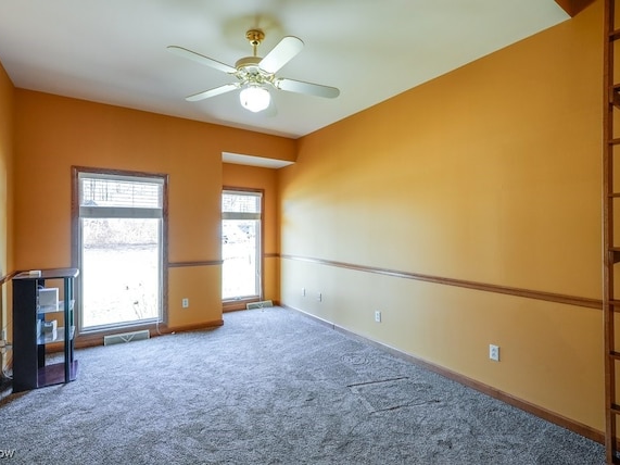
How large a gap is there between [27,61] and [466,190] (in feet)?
13.1

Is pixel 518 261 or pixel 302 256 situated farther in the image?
pixel 302 256

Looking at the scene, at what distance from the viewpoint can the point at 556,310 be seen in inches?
94.8

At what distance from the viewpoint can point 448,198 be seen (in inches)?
123

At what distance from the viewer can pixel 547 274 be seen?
246 cm

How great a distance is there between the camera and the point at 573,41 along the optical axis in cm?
231

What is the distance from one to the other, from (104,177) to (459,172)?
3870 millimetres

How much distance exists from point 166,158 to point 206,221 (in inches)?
37.4

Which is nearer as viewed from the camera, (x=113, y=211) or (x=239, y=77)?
(x=239, y=77)

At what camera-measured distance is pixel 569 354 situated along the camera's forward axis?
2.34 meters

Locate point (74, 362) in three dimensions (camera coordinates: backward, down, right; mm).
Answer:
(-3300, 1288, -2343)

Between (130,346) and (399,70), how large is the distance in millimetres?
4048

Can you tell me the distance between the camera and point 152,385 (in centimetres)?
288

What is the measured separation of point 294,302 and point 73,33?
4.25 m

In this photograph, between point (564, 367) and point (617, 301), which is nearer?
point (617, 301)

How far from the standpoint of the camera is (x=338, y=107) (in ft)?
13.1

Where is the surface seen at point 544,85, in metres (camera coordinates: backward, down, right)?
(-2.47, -1.06, 1.68)

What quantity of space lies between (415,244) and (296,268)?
7.78ft

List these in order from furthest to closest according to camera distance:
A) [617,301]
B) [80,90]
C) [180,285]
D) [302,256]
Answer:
[302,256], [180,285], [80,90], [617,301]

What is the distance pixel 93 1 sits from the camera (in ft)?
6.94

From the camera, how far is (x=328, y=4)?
218 centimetres

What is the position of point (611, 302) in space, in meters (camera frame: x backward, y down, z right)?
(-1.96, 0.40, 1.71)

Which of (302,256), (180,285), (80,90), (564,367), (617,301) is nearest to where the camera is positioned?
(617,301)
